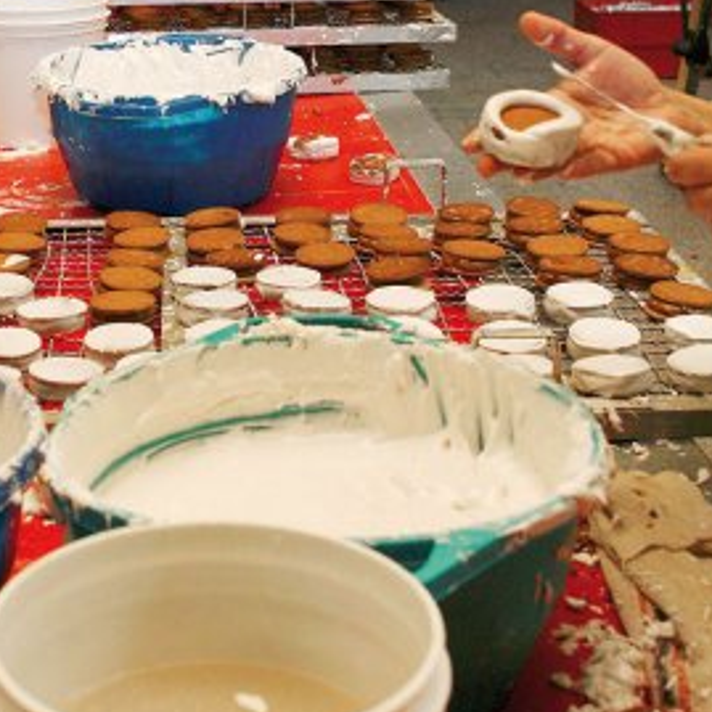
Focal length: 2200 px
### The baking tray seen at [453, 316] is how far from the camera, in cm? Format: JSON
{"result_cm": 175.6}

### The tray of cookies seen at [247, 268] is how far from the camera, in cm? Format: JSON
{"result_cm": 185.1}

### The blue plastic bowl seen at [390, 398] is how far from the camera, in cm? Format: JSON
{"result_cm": 137.5}

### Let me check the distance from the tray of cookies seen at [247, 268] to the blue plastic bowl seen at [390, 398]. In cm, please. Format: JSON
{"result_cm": 48.5}

